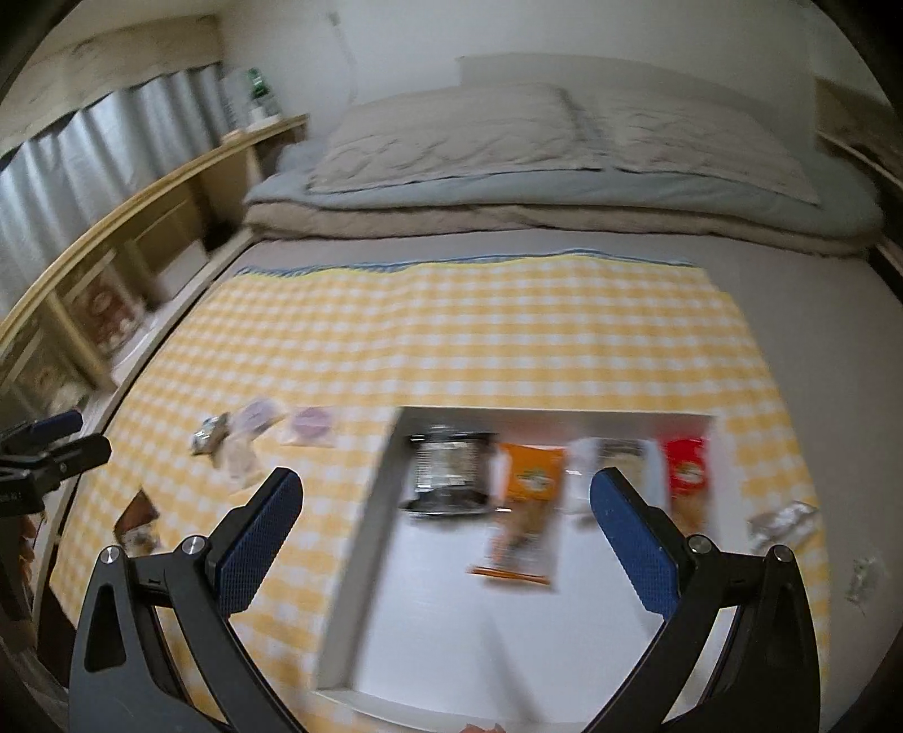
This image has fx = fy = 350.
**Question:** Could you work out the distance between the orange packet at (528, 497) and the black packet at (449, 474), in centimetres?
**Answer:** about 7.0 centimetres

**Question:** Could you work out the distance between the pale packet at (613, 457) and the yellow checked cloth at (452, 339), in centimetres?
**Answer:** about 25.8 centimetres

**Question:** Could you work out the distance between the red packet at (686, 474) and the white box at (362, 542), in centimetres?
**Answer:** about 28.8 centimetres

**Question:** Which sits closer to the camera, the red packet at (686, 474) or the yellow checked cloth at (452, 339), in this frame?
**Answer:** the red packet

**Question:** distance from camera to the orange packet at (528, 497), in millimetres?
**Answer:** about 269 millimetres

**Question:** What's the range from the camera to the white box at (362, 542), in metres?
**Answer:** about 0.256 metres

